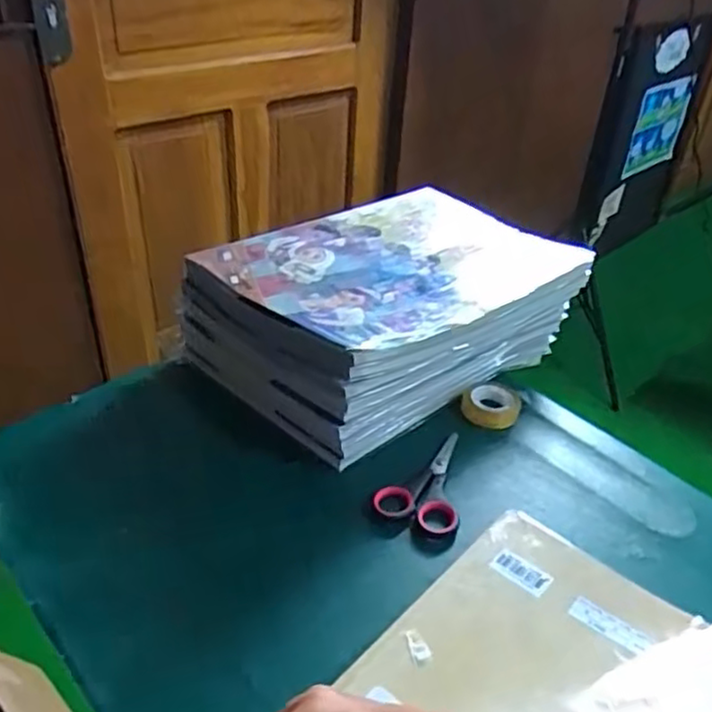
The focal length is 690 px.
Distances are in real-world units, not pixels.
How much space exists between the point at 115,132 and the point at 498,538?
1056mm

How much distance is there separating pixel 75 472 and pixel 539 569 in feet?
1.104

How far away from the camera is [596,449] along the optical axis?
541 millimetres

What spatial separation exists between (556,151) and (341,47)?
68.0 centimetres

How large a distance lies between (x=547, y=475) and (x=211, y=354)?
0.977ft

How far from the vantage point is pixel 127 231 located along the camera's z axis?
1.492 meters

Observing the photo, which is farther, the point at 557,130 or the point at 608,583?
the point at 557,130

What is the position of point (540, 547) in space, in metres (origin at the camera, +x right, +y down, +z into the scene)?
(0.122, 0.127, 0.444)

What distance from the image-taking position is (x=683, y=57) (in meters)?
2.227

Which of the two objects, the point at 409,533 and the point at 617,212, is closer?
the point at 409,533

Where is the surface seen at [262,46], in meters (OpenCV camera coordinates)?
(-0.165, -0.549, 1.282)

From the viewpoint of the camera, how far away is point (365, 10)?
1413mm

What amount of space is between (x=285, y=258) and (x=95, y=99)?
29.29 inches

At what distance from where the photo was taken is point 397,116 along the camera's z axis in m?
1.637

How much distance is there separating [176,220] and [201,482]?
3.618 feet

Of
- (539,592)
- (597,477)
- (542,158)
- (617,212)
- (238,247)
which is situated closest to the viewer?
(539,592)

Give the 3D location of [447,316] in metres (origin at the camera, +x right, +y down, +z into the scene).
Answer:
(0.069, -0.029, 0.522)

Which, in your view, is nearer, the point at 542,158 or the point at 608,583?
the point at 608,583

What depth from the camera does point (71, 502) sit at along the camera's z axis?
482mm

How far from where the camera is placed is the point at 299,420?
1.733 feet

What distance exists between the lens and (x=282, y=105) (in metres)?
1.371

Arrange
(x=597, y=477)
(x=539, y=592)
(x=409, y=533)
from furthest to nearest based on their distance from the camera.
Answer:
(x=597, y=477) → (x=409, y=533) → (x=539, y=592)

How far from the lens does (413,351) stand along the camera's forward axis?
0.497m
